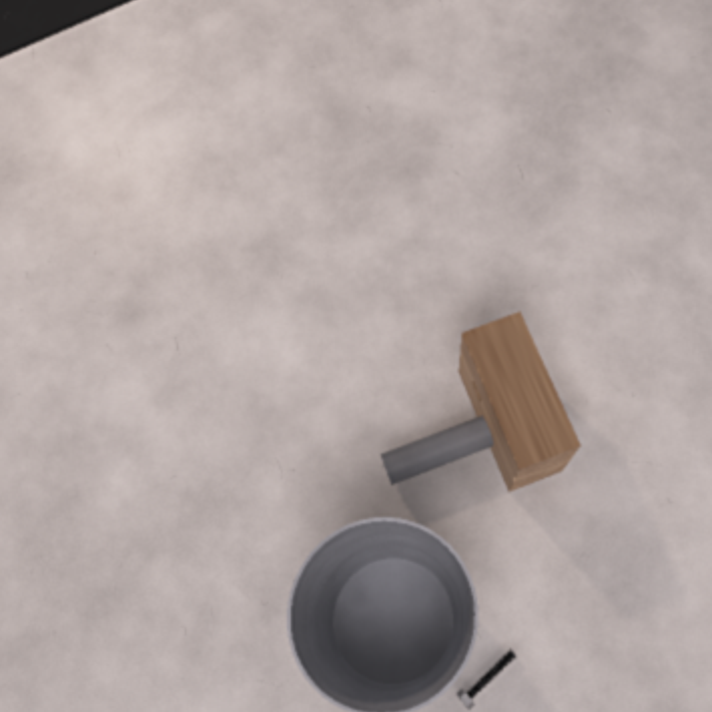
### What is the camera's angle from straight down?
About 19°

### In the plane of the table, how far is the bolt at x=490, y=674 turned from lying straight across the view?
About 40°

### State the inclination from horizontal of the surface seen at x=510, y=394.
About 0°

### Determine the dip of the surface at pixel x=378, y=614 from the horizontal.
About 0°

